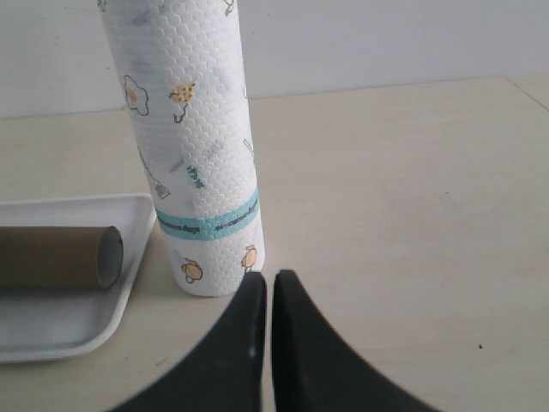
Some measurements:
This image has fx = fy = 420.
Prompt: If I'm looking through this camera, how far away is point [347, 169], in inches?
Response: 19.3

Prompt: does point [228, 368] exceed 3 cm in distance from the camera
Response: yes

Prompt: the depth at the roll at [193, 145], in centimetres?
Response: 27.0

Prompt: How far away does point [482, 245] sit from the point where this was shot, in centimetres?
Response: 37.2

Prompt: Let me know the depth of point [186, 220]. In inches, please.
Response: 11.9

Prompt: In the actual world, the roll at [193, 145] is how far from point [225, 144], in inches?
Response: 0.8

